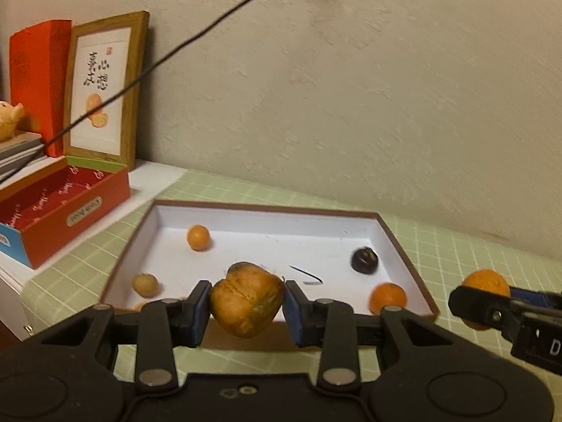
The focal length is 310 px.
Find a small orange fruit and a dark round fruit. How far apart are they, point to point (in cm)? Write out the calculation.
Small orange fruit: at (197, 237), depth ≈ 38.5 cm
Dark round fruit: at (364, 260), depth ≈ 37.0 cm
Gap in the image plane ≈ 21.0 cm
Depth gap = 38.5 - 37.0 = 1.5 cm
Total distance = √(gap in the image plane² + depth gap²) = √(21.0² + 1.5²) = 21.1 cm
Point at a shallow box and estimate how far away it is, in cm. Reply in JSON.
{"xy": [389, 251], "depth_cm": 37.9}
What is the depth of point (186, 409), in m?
0.05
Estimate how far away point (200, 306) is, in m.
0.12
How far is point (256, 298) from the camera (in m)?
0.13
